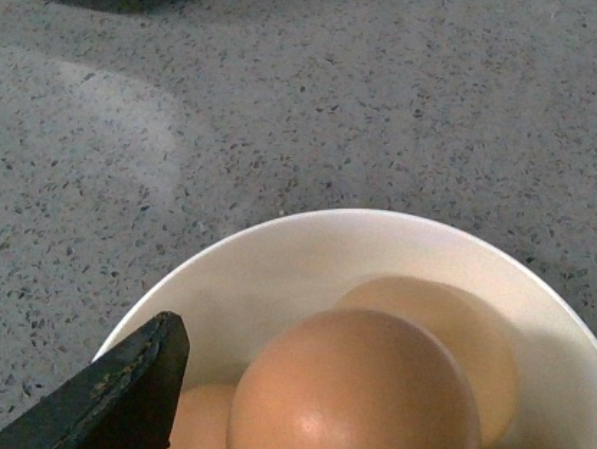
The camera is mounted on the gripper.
Prompt: What is the depth value of pixel 425,180?
Response: 8.3 inches.

Prompt: What is the depth value of pixel 525,108?
Response: 9.1 inches.

Prompt: What is the depth value of pixel 446,252?
Response: 5.5 inches.

Prompt: What is the depth value of pixel 544,321?
Response: 5.1 inches.

